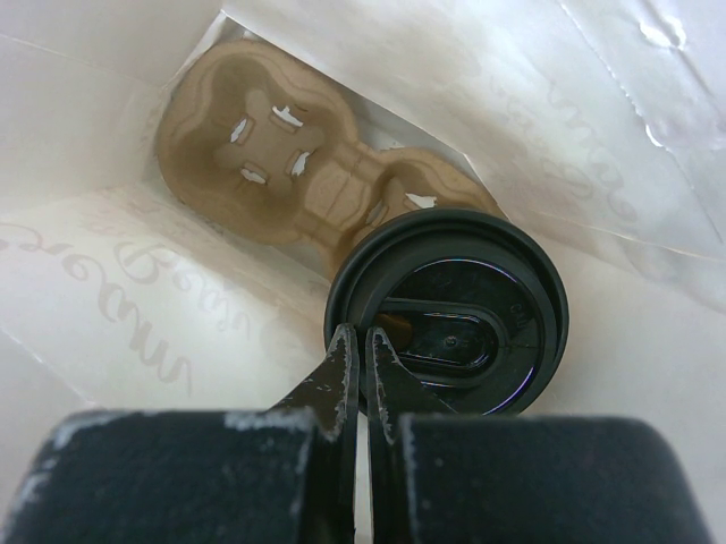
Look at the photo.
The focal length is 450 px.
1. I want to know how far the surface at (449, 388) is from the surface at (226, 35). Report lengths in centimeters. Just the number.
22.3
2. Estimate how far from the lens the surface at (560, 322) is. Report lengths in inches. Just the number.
6.1
